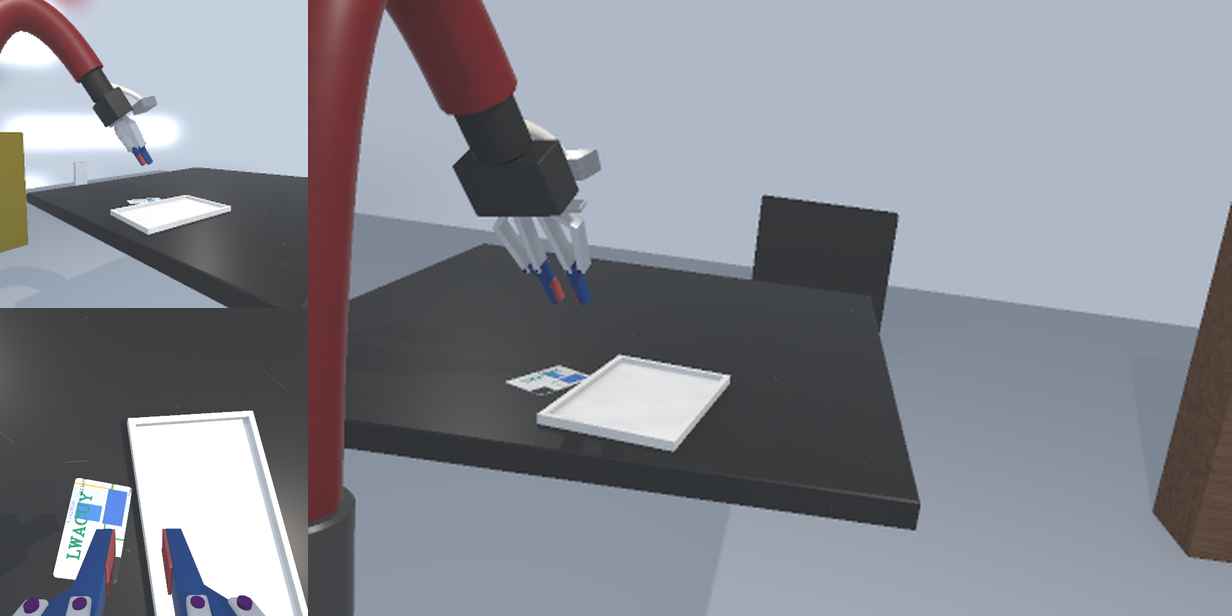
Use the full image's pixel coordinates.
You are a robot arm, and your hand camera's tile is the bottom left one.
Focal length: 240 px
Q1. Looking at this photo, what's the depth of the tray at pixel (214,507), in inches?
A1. 9.5

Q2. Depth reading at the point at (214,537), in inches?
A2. 9.2

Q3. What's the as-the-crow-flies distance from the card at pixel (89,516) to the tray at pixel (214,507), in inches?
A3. 4.8

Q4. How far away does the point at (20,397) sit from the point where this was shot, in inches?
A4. 9.0

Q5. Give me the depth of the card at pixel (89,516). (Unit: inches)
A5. 8.4

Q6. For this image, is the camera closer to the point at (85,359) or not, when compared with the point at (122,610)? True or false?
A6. False

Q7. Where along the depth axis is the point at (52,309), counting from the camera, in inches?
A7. 10.3

